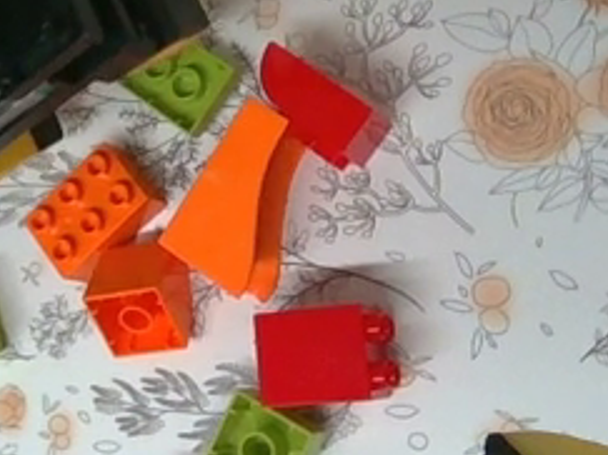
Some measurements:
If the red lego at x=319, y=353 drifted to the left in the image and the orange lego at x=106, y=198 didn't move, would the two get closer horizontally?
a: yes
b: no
a

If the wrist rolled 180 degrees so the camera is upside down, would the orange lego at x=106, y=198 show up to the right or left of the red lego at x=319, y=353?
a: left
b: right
b

